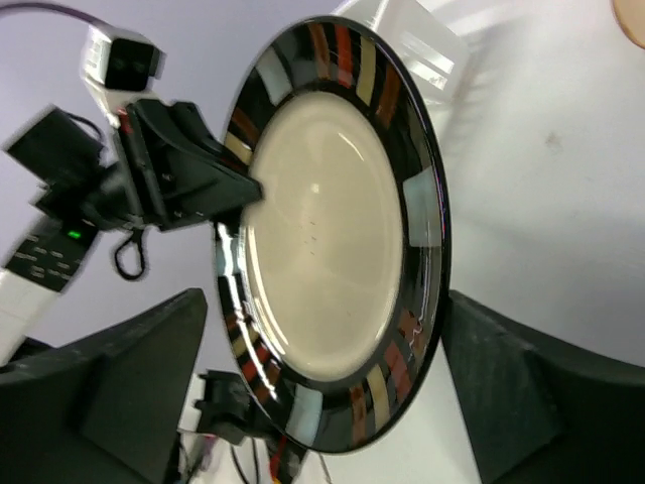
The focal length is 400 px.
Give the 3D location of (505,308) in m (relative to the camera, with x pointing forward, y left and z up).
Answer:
(0.330, -0.156, -0.056)

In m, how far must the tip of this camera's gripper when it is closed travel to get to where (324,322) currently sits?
0.076

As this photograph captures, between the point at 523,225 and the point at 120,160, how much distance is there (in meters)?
0.331

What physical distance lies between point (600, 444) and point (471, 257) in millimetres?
340

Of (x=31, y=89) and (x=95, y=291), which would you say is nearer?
(x=31, y=89)

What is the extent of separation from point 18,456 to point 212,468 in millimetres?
808

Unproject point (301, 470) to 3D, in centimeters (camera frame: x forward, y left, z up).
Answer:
(53.9, 2.3, -31.5)

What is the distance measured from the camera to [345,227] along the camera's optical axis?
0.209 m

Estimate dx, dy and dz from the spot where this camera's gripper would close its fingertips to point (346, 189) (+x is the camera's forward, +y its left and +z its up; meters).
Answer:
(0.057, -0.014, 0.047)

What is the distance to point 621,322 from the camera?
0.248 m

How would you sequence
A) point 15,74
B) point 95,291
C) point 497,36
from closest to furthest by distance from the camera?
point 497,36 < point 15,74 < point 95,291

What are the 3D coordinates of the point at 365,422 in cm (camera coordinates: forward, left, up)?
(16.7, -2.0, -7.7)

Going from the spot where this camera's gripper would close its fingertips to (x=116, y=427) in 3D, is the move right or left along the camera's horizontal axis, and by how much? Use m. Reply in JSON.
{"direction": "left", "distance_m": 0.045}

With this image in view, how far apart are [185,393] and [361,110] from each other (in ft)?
0.453

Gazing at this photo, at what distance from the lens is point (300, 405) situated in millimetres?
222

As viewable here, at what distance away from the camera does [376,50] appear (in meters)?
0.154

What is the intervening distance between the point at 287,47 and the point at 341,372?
0.569 feet

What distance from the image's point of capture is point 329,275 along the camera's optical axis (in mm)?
221

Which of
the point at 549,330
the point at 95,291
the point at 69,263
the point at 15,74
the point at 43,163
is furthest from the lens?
the point at 95,291

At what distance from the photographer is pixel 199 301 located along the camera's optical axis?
14.3 cm

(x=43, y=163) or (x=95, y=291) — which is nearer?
(x=43, y=163)

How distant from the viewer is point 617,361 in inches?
3.07

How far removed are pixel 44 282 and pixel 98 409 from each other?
0.362m

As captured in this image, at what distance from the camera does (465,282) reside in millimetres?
381

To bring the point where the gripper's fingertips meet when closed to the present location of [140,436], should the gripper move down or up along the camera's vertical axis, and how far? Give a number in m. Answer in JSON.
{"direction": "down", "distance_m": 0.028}

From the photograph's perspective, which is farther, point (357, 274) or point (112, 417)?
point (357, 274)

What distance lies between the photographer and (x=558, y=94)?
1.146 feet
